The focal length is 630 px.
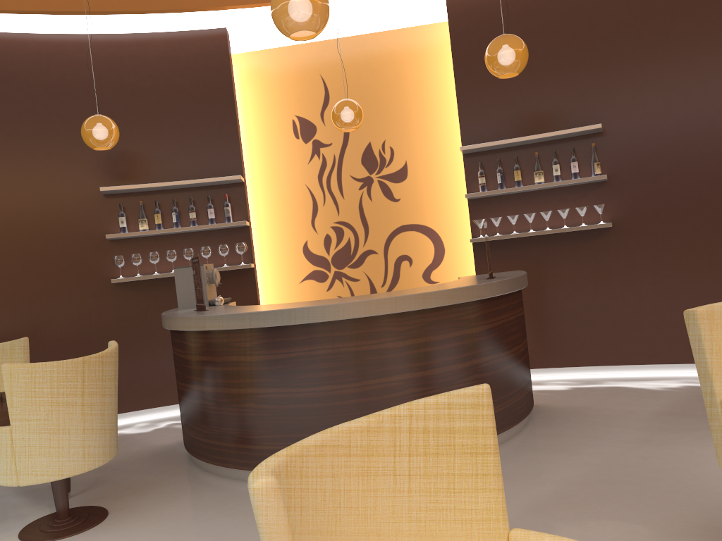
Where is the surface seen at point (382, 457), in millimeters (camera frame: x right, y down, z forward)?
(50, 434, 1450)

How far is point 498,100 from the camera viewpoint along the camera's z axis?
597 centimetres

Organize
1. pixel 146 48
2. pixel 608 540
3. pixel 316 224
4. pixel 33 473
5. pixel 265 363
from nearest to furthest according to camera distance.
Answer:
pixel 608 540 → pixel 33 473 → pixel 265 363 → pixel 146 48 → pixel 316 224

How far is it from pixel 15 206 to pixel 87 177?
68 cm

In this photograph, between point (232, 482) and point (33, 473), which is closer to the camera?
point (33, 473)

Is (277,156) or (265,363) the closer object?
(265,363)

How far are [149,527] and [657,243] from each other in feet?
15.2

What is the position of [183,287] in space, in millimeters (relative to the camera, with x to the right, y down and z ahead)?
(-1422, 133, 5016)

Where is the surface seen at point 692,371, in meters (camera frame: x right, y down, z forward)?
(2.95, 0.90, 5.57)

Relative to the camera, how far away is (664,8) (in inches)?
212

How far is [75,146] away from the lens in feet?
19.7

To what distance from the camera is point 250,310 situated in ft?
13.0

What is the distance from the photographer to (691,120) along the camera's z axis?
534 cm

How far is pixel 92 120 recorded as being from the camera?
510 cm

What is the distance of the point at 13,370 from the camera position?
10.6ft

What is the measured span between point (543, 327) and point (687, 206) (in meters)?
1.64

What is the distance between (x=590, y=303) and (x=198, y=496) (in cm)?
384

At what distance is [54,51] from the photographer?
234 inches

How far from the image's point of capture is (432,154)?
22.5 feet

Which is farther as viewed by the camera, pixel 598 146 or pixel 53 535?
pixel 598 146

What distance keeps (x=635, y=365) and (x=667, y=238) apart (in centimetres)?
121

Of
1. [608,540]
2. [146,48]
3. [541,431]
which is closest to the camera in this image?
[608,540]

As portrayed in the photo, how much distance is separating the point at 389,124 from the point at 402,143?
0.26 metres
